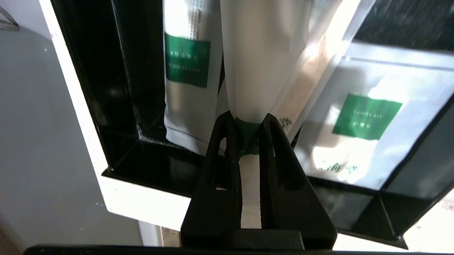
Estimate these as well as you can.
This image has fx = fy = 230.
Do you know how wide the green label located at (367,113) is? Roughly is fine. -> The true width of the green label located at (367,113) is 0.03 m.
